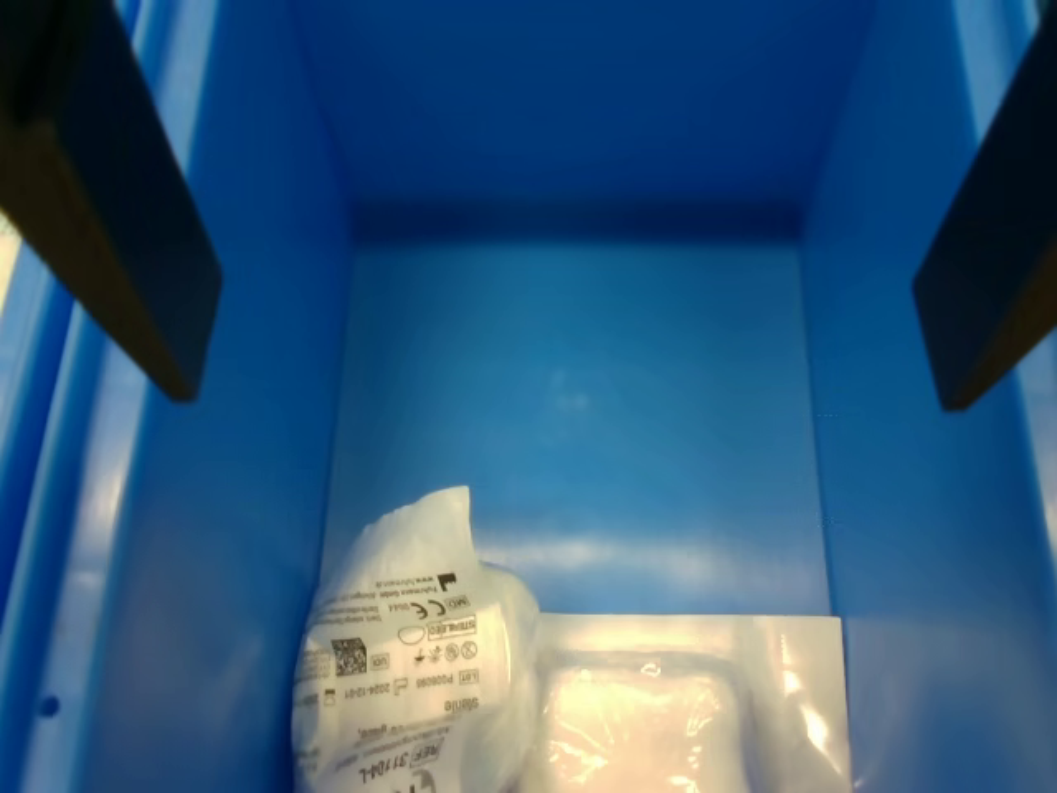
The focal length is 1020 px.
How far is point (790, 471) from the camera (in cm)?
26.9
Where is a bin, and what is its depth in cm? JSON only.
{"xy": [570, 260], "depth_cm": 29.6}
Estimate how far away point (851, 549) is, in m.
0.239
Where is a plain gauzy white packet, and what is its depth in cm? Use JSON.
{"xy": [417, 689], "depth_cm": 20.8}
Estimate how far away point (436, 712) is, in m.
0.207
